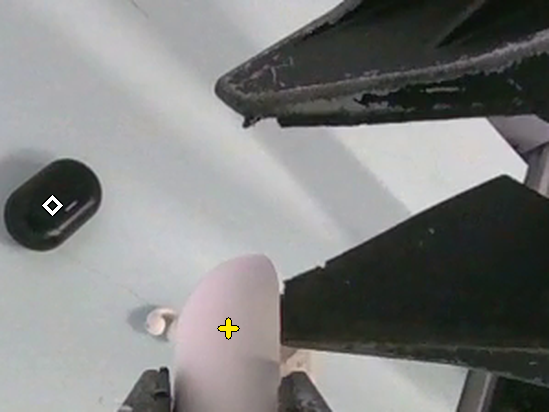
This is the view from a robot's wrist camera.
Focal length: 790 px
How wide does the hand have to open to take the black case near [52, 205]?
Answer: Close to 0.038 metres.
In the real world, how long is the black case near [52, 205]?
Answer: About 0.063 metres, I think.
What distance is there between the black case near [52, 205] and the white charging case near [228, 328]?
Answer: I'd say 0.332 metres.
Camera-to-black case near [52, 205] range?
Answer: Maybe 0.449 metres.
